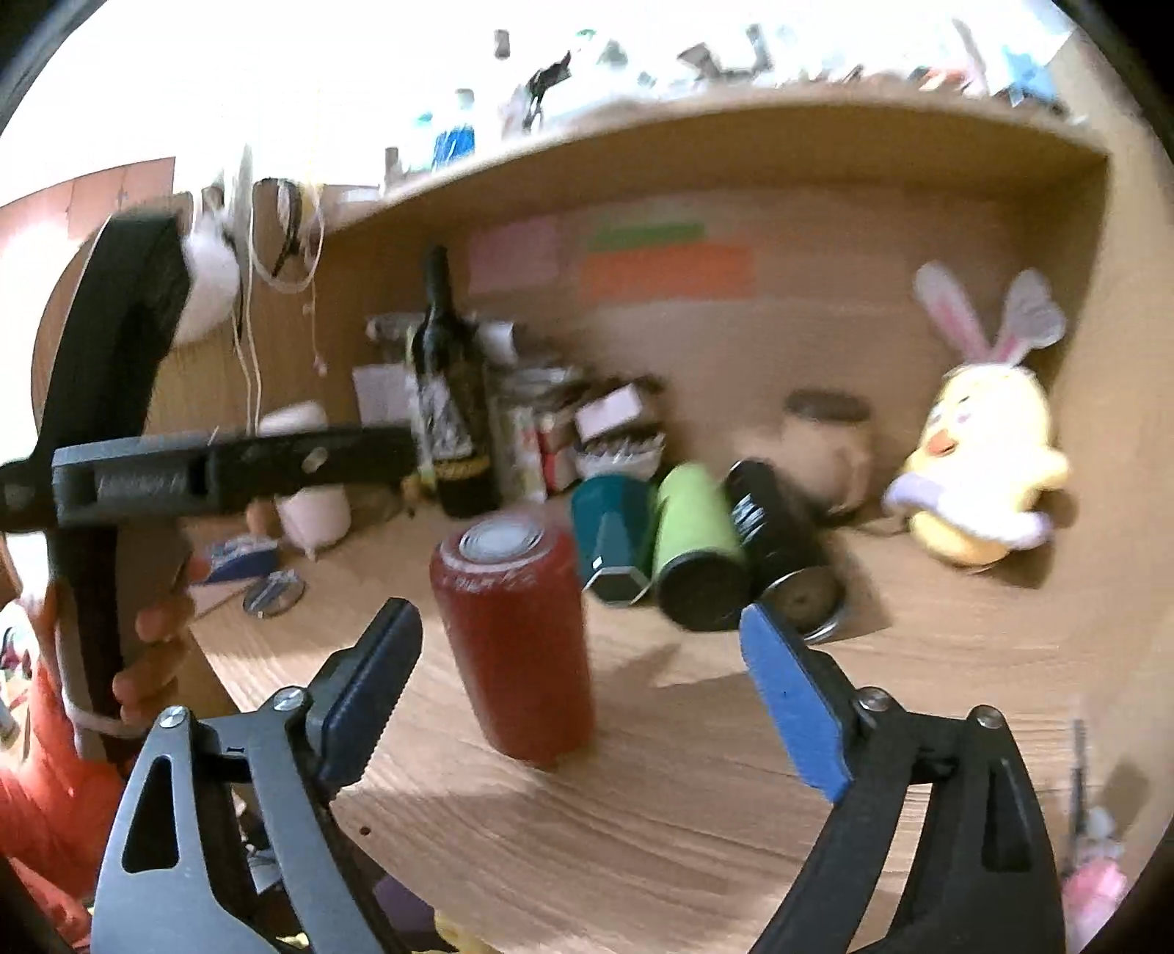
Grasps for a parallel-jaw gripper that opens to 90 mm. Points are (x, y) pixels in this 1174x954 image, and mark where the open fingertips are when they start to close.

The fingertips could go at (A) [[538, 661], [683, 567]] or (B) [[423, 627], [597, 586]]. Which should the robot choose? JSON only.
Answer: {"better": "B", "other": "slips"}

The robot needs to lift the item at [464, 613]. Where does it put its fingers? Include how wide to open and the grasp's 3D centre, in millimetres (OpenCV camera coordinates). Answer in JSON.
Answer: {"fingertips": [[417, 624], [606, 588]], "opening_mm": 81, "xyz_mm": [-27, 49, 180]}

